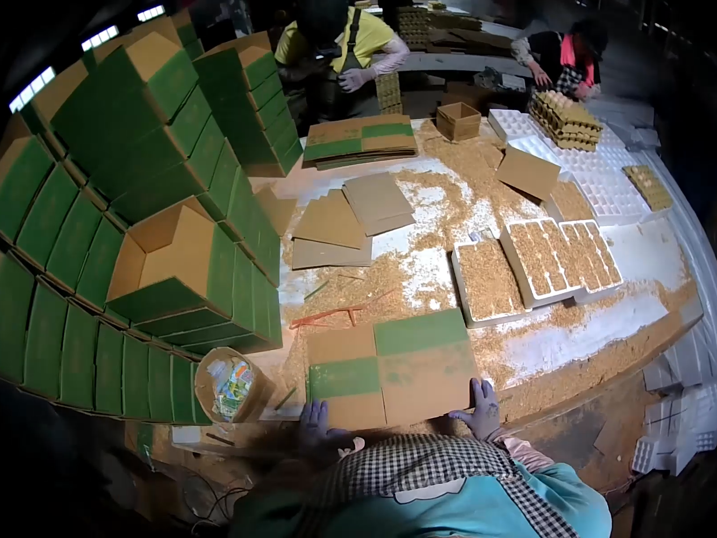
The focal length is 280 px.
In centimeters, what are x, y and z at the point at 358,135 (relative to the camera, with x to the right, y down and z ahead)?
(-0.4, -57.0, 107.8)

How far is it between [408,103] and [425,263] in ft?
8.708

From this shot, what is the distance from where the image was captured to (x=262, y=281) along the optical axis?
2.420 feet

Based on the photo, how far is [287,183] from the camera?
3.543 feet

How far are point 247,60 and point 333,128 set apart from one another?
0.504m

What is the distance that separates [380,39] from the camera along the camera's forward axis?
81.9 cm

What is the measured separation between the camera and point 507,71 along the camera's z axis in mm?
1765

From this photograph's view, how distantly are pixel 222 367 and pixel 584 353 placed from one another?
1.078 m

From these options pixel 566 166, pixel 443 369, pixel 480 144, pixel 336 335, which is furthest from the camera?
pixel 480 144

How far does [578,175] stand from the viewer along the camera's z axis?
817mm

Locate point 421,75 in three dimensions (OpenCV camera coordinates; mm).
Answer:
(723, -2271, 2581)

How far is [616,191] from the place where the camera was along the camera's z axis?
29.80 inches

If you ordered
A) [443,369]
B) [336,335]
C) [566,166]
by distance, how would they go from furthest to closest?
[566,166]
[336,335]
[443,369]

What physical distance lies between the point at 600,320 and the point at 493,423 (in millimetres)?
530

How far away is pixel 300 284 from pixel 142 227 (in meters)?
0.499

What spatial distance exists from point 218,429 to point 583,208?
5.105ft

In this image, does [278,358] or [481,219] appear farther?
[481,219]

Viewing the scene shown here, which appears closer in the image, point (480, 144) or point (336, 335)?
point (336, 335)

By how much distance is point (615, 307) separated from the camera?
0.619m

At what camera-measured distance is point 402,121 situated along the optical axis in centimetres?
108.5

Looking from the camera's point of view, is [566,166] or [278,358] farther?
[566,166]

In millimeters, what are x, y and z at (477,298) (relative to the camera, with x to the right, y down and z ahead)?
(308, 78, 662)

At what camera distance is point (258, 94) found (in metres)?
0.785
